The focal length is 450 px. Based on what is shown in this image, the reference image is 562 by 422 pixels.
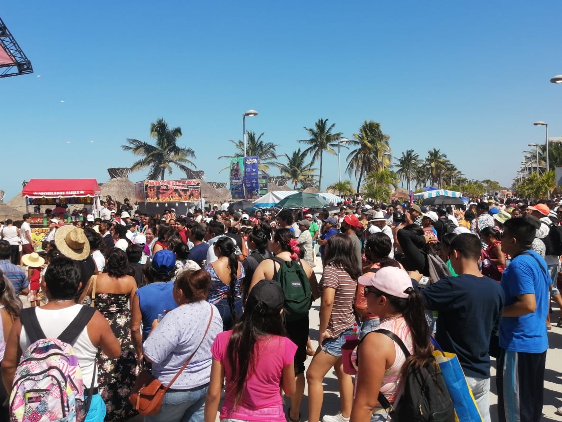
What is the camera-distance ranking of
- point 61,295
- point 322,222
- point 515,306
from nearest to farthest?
point 61,295 < point 515,306 < point 322,222

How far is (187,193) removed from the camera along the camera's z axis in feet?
85.2

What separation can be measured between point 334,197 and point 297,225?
17.5m

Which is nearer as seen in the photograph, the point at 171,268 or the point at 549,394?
the point at 171,268

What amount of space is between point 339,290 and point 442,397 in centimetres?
182

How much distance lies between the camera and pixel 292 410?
13.5 feet

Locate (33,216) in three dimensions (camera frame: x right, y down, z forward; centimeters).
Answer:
(-1056, 25, 1886)

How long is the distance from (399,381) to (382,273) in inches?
20.7

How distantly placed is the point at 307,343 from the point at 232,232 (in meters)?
4.73

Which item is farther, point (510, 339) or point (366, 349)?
point (510, 339)

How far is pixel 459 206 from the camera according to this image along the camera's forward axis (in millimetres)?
27763

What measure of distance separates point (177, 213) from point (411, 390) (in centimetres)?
2431

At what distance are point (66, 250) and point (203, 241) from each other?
2.24 m

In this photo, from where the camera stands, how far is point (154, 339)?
2768 mm

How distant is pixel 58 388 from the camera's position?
2272mm

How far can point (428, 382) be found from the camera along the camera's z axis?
7.02 ft

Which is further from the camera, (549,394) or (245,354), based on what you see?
(549,394)

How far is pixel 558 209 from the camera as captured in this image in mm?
9978

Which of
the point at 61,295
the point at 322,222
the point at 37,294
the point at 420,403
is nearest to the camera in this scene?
the point at 420,403

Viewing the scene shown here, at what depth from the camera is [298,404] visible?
411 centimetres

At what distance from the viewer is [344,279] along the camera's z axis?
397cm

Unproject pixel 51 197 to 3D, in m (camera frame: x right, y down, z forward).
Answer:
(-11.43, -0.67, 22.01)

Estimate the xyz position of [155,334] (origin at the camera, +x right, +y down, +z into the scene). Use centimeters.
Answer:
(-79, 77, 279)
